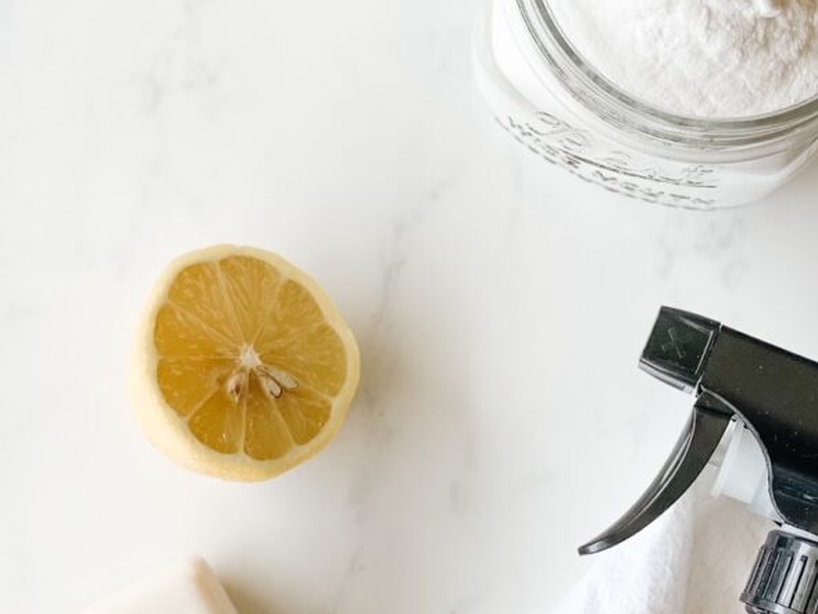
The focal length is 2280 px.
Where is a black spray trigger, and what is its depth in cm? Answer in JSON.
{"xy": [671, 474], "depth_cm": 49.2}
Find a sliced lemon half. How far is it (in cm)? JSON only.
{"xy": [243, 363], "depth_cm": 55.4}
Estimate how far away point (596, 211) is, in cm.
58.2
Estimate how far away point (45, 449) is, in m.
0.58
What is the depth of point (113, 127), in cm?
58.1
